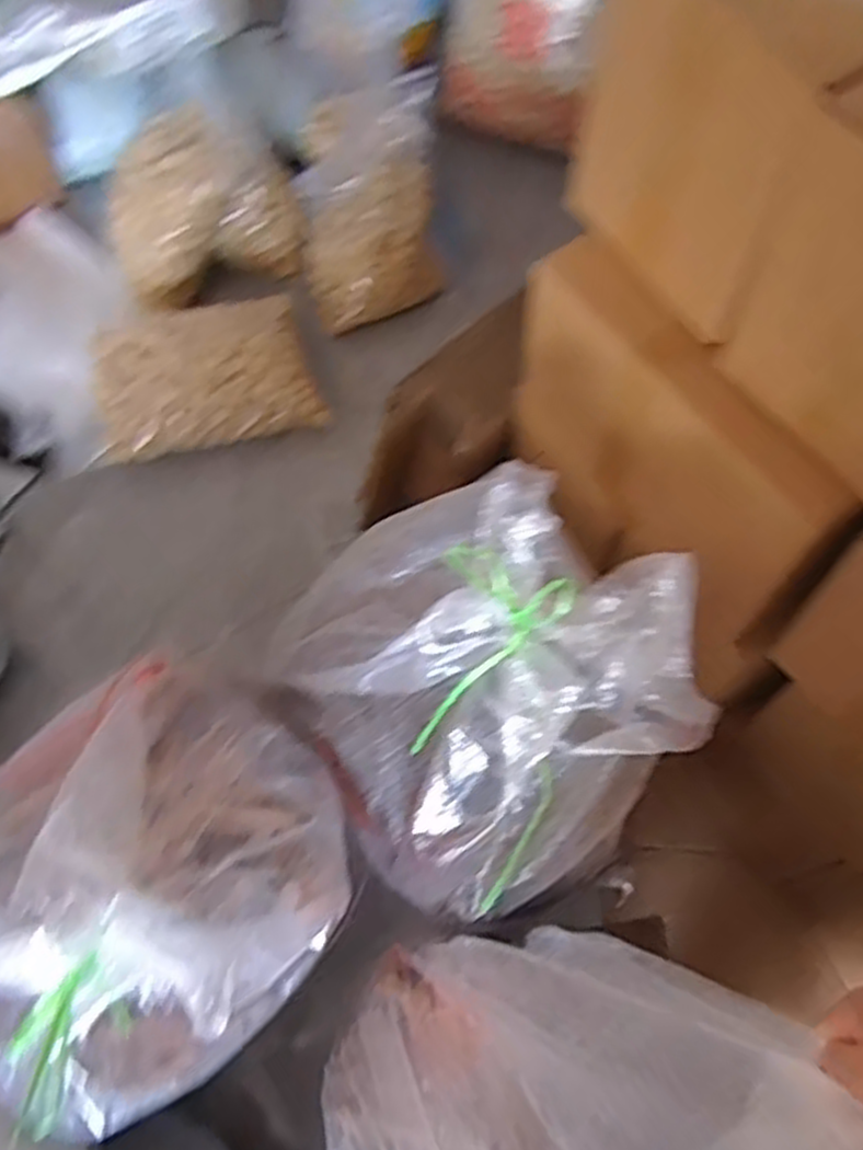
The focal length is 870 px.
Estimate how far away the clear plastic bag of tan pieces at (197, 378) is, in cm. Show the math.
Endpoints: (95, 398), (306, 358)
True span: about 37.0 cm
Apparent span = sqrt((306 - 95)^2 + (398 - 358)^2) = 215 px
Depth = focal length * true span / apparent span = 870 * 37.0 / 215 = 149.7 cm
